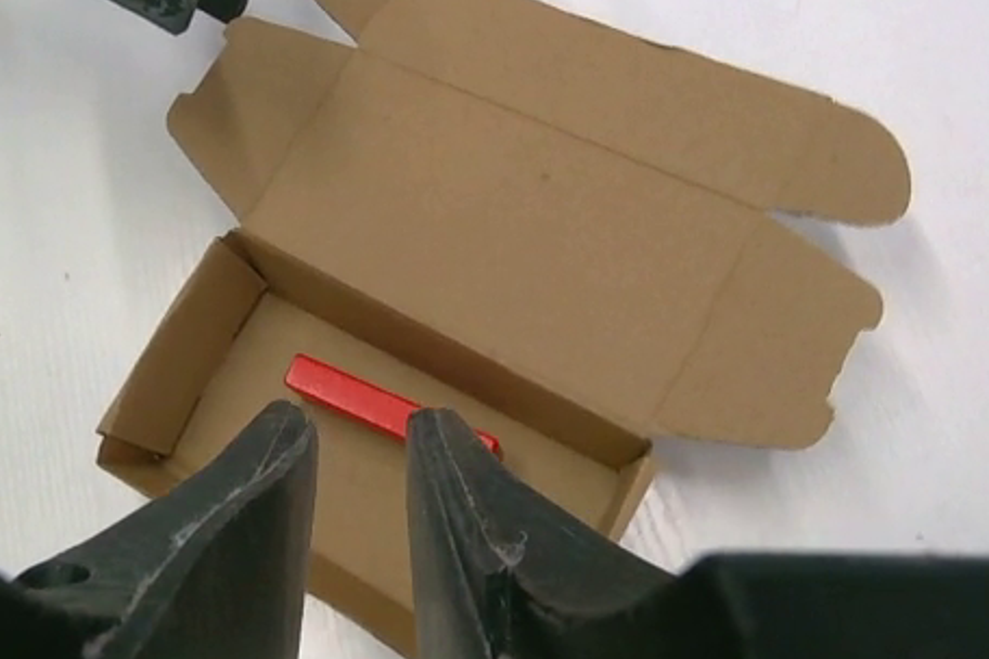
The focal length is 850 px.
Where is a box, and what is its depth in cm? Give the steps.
Pixel: (504, 202)
Edges: (235, 213), (850, 347)
Apparent span = sqrt((850 - 235)^2 + (347 - 213)^2) = 629 px
True span: about 22.0 cm
Depth = focal length * true span / apparent span = 850 * 22.0 / 629 = 29.7 cm
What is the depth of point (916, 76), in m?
0.346
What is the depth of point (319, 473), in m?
0.348
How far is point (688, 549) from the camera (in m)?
0.312
